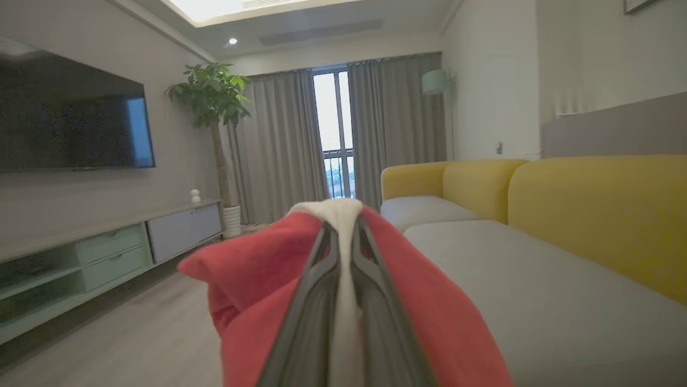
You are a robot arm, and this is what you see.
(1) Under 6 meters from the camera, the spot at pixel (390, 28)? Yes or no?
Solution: yes
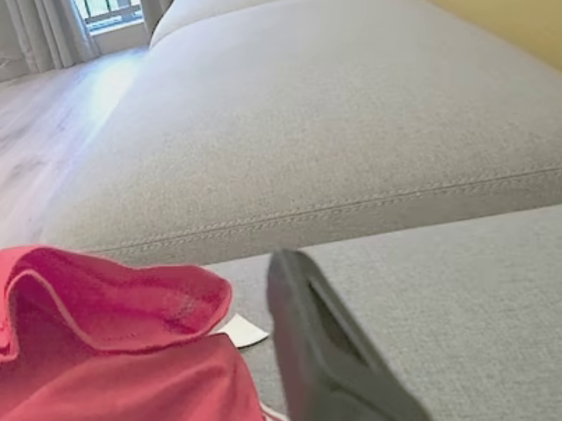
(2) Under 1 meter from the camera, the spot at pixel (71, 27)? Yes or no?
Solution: no
